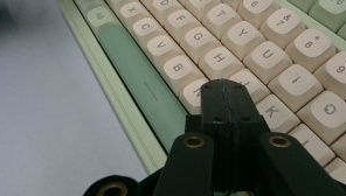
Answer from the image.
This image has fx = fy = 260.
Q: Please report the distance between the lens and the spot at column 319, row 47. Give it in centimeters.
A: Close to 11.0 centimeters.
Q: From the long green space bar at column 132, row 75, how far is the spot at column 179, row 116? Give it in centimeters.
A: Approximately 3.6 centimeters.
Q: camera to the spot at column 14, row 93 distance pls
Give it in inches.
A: Close to 7.4 inches.
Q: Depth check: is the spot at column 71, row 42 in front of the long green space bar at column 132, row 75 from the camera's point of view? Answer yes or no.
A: no
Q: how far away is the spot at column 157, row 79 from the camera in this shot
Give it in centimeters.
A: It's 13.1 centimeters away.
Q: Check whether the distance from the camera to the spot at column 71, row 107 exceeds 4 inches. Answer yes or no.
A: yes
